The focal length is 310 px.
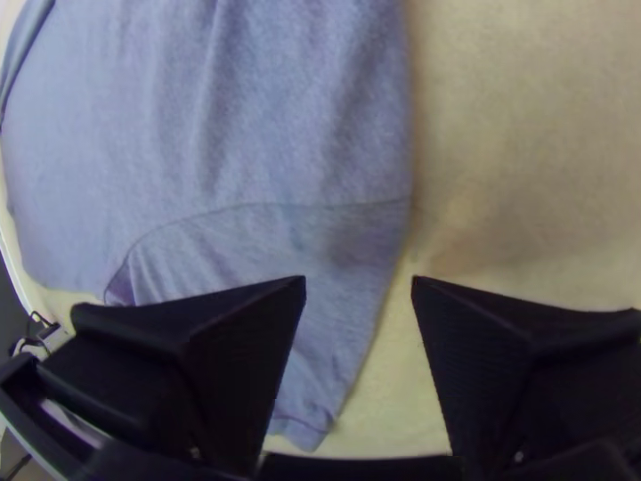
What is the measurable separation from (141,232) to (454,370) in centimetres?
18.0

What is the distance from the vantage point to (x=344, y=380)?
0.532ft

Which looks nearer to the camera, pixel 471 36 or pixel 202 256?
pixel 471 36

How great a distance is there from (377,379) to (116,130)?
207 mm

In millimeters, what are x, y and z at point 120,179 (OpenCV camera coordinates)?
(-126, -33, 158)

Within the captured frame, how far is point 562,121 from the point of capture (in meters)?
0.077

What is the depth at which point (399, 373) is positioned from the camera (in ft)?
0.486

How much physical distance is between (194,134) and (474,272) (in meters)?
0.136

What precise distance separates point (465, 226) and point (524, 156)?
0.035 m

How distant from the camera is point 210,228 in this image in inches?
5.76

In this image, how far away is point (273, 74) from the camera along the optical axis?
10.5 cm

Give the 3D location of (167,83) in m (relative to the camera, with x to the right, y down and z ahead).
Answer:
(-0.077, -0.073, 0.121)

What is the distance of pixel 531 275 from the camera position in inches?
4.10

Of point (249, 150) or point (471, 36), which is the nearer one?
point (471, 36)

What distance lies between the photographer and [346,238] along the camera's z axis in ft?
0.408

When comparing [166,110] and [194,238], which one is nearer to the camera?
[166,110]

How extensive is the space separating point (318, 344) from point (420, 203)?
9.1 centimetres

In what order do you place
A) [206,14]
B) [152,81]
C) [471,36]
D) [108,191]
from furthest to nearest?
[108,191] > [152,81] > [206,14] > [471,36]

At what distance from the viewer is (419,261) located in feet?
0.387

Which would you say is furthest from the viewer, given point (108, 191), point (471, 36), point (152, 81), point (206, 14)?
point (108, 191)

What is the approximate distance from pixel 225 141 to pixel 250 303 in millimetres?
82

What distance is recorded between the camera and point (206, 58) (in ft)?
0.363

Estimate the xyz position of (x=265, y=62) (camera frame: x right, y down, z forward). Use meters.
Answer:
(-0.023, -0.068, 0.104)
